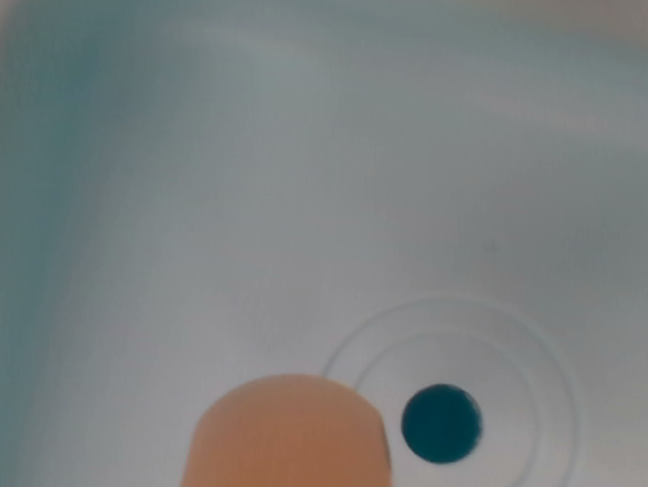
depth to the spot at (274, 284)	25.6cm
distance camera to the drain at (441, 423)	26.1cm
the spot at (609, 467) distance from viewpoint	26.1cm
